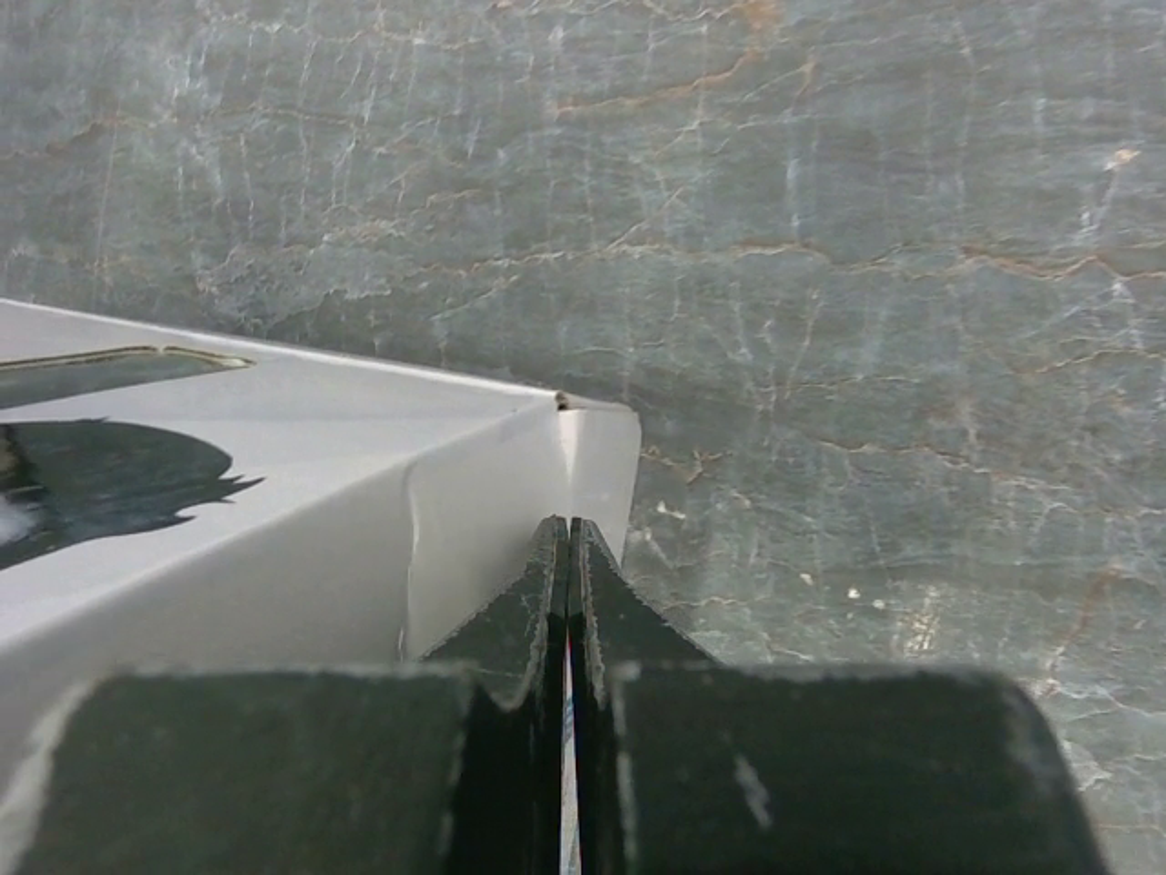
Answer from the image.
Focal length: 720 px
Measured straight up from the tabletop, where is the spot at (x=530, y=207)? Approximately 0.0 cm.
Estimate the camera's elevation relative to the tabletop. Approximately 21.8 cm.
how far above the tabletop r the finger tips Approximately 8.0 cm.
